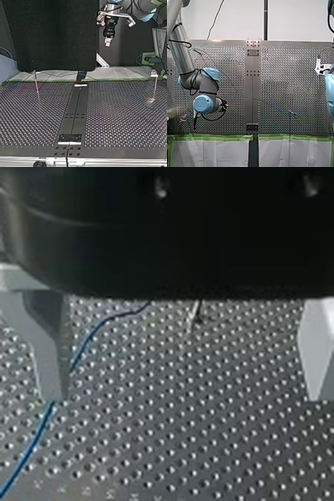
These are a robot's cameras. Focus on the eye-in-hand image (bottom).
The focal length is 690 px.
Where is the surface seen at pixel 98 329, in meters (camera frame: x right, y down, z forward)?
(-0.072, -0.005, 0.723)

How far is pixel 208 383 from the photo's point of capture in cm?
69.2

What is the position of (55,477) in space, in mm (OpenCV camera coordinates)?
(-91, 118, 560)

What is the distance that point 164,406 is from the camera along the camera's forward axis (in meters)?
0.65

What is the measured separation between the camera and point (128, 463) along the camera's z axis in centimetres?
58.9

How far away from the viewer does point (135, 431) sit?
24.38 inches

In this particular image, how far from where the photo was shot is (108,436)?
60.7 centimetres

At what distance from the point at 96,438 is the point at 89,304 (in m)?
0.19

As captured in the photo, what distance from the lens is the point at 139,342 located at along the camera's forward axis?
720 millimetres

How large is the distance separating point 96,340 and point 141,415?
4.34 inches

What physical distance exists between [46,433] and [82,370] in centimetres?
9.2

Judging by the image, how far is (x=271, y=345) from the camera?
767mm

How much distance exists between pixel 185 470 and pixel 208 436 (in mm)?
50

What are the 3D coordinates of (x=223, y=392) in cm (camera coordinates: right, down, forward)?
(5.6, 5.9, 68.6)

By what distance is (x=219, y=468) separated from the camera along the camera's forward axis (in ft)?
1.99

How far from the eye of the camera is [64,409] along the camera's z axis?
62.2 cm
